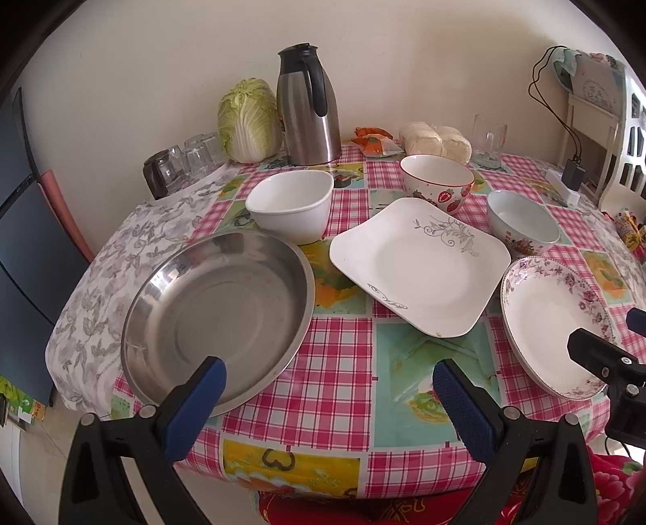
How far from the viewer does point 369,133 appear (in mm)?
535

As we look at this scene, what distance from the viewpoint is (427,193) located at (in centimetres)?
29.9

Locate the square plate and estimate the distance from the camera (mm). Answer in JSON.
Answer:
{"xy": [420, 267], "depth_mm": 262}

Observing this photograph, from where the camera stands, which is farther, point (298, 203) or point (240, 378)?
point (298, 203)

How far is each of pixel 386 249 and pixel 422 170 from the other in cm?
17.6

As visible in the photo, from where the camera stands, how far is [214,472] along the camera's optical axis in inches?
5.57

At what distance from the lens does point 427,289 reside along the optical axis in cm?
24.0

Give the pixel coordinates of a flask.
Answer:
(309, 107)

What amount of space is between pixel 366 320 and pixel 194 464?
215 millimetres

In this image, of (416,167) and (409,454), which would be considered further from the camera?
(416,167)

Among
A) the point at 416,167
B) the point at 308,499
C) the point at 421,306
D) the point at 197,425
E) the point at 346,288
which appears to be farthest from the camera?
the point at 416,167

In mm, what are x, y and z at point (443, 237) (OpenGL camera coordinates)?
(151, 34, -287)

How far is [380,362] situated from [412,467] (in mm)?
95

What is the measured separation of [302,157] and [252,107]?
162 millimetres

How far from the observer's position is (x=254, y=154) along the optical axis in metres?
0.53

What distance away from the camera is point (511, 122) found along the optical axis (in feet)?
1.65

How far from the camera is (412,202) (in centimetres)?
31.3

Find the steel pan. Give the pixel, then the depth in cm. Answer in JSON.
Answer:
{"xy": [218, 320], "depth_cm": 25.1}

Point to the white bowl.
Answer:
(291, 204)

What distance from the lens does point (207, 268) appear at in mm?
307

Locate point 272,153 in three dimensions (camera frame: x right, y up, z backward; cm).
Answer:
(-12.3, 26.8, -56.3)

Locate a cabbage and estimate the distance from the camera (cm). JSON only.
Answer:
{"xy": [248, 121], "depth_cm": 46.6}

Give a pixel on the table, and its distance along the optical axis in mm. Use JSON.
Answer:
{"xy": [335, 389], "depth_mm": 184}
